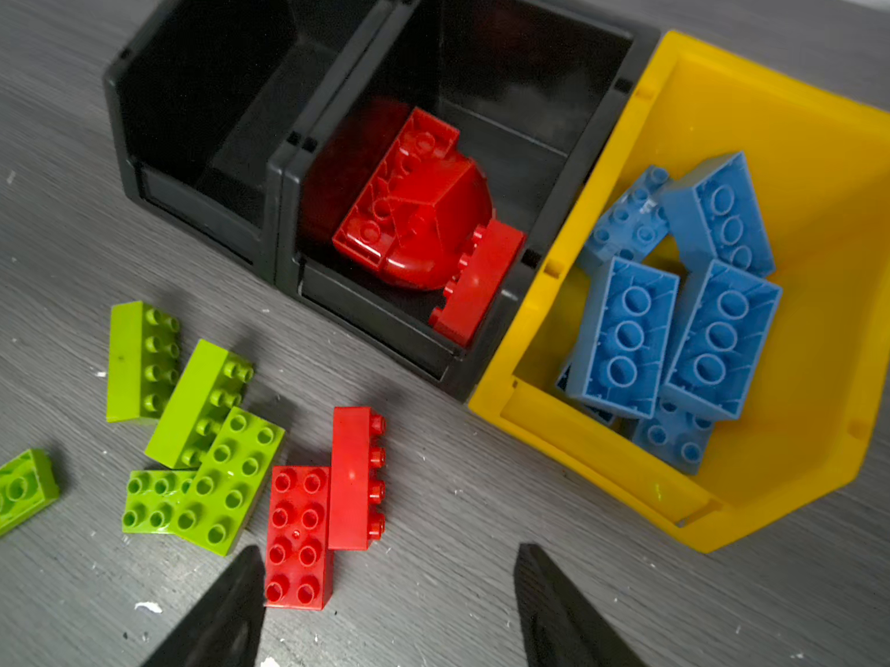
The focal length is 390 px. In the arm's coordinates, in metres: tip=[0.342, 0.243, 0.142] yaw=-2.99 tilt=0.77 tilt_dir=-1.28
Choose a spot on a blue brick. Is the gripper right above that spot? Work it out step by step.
Blue brick: at (727, 303)
Where the gripper would land: (422, 510)
Error right in the picture ~ 0.151 m
Error up in the picture ~ 0.089 m
Picture right, in the arm's axes = (cos(yaw), sin(yaw)) = (cos(-2.99), sin(-2.99)) = (-0.989, -0.151)
Picture up, in the arm's axes = (-sin(yaw), cos(yaw)) = (0.151, -0.989)
Move = error right * picture right + error up * picture up = 0.151 * (-0.989, -0.151) + 0.089 * (0.151, -0.989) = (-0.136, -0.111) m
Goal = tip + move = (0.342, 0.243) + (-0.136, -0.111) = (0.206, 0.132) m
Length of the move = sqrt((-0.136)**2 + (-0.111)**2) = 0.176 m
Lined up (within 0.02 m)? 0.176 >= 0.02, so no
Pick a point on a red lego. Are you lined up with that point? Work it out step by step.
Red lego: at (357, 525)
Where the gripper would land: (422, 510)
Error right in the picture ~ -0.029 m
Error up in the picture ~ -0.004 m
Picture right, in the arm's axes = (cos(yaw), sin(yaw)) = (cos(-2.99), sin(-2.99)) = (-0.989, -0.151)
Picture up, in the arm's axes = (-sin(yaw), cos(yaw)) = (0.151, -0.989)
Move = error right * picture right + error up * picture up = -0.029 * (-0.989, -0.151) + (-0.004) * (0.151, -0.989) = (0.028, 0.008) m
Goal = tip + move = (0.342, 0.243) + (0.028, 0.008) = (0.370, 0.251) m
Length of the move = sqrt(0.028**2 + 0.008**2) = 0.029 m
Lined up (within 0.02 m)? 0.029 >= 0.02, so no
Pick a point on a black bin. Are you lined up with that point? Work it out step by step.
Black bin: at (523, 67)
Where the gripper would land: (422, 510)
Error right in the picture ~ 0.067 m
Error up in the picture ~ 0.221 m
Picture right, in the arm's axes = (cos(yaw), sin(yaw)) = (cos(-2.99), sin(-2.99)) = (-0.989, -0.151)
Picture up, in the arm's axes = (-sin(yaw), cos(yaw)) = (0.151, -0.989)
Move = error right * picture right + error up * picture up = 0.067 * (-0.989, -0.151) + 0.221 * (0.151, -0.989) = (-0.033, -0.229) m
Goal = tip + move = (0.342, 0.243) + (-0.033, -0.229) = (0.309, 0.014) m
Length of the move = sqrt((-0.033)**2 + (-0.229)**2) = 0.231 m
Lined up (within 0.02 m)? 0.231 >= 0.02, so no
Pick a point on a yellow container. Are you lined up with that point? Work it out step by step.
Yellow container: at (851, 171)
Where the gripper would land: (422, 510)
Error right in the picture ~ 0.197 m
Error up in the picture ~ 0.136 m
Picture right, in the arm's axes = (cos(yaw), sin(yaw)) = (cos(-2.99), sin(-2.99)) = (-0.989, -0.151)
Picture up, in the arm's axes = (-sin(yaw), cos(yaw)) = (0.151, -0.989)
Move = error right * picture right + error up * picture up = 0.197 * (-0.989, -0.151) + 0.136 * (0.151, -0.989) = (-0.174, -0.164) m
Goal = tip + move = (0.342, 0.243) + (-0.174, -0.164) = (0.168, 0.079) m
Length of the move = sqrt((-0.174)**2 + (-0.164)**2) = 0.239 m
Lined up (within 0.02 m)? 0.239 >= 0.02, so no
